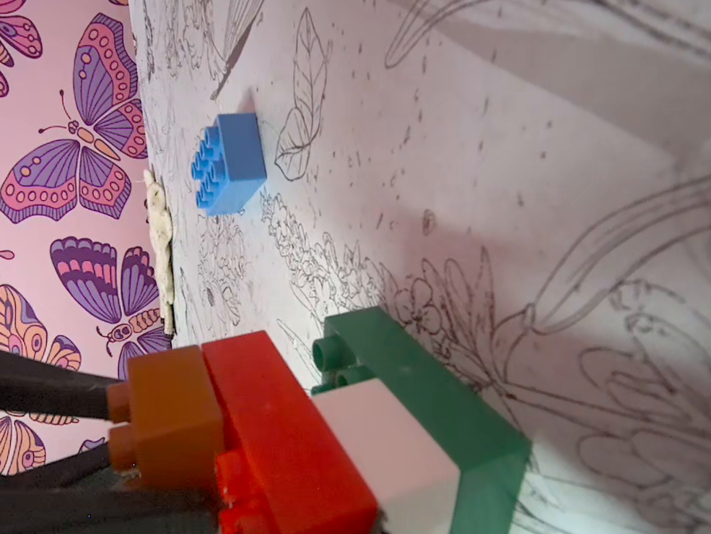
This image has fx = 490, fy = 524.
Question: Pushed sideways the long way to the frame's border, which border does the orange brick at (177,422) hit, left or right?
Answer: right

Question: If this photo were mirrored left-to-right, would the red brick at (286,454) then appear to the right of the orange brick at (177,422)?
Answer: no

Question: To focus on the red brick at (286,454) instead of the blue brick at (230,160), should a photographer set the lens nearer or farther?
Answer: nearer

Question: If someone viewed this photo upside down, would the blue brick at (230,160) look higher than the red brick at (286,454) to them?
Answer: no

